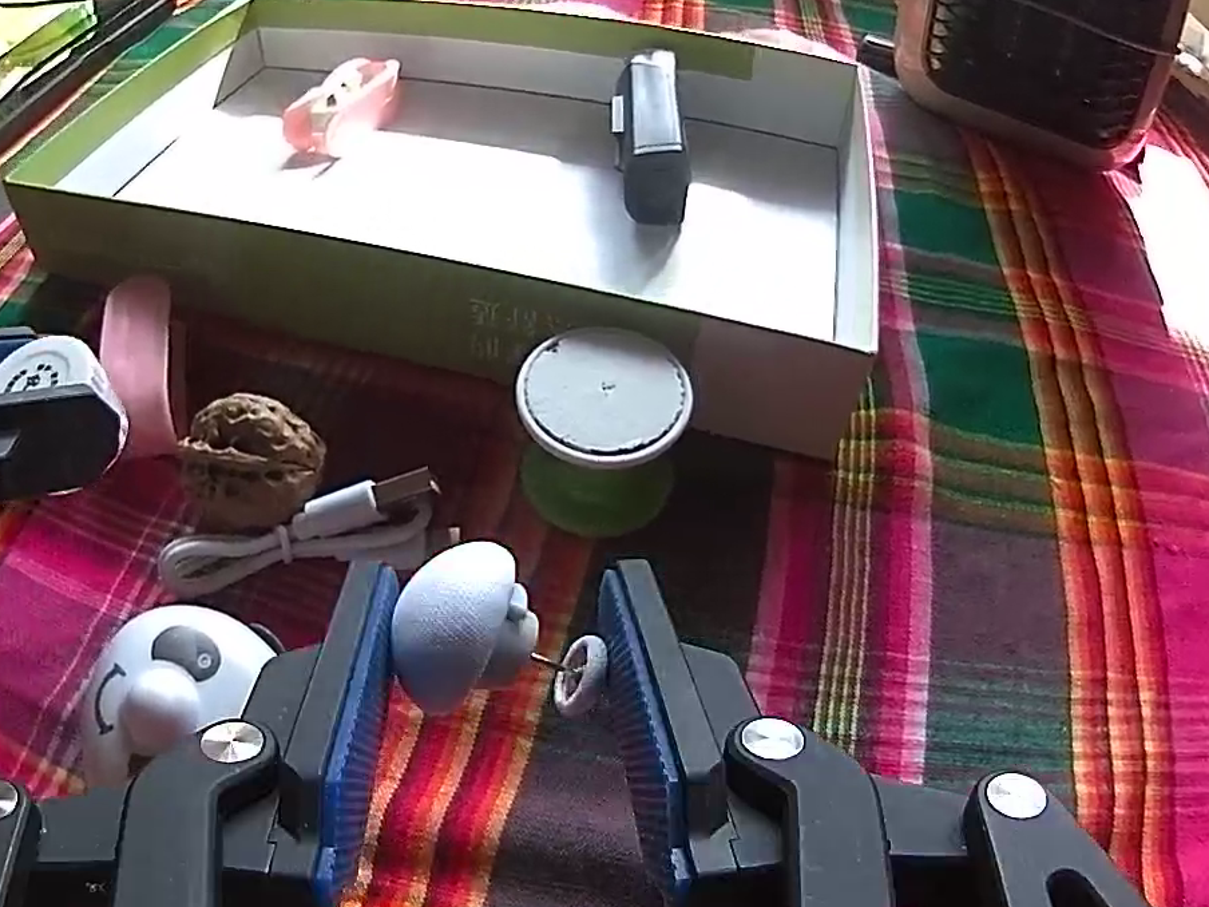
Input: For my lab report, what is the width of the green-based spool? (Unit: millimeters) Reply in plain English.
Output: 29 millimeters wide.
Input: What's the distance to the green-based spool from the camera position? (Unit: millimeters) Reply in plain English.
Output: It's about 157 millimeters away.
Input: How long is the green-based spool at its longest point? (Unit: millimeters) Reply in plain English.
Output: Probably 43 millimeters.
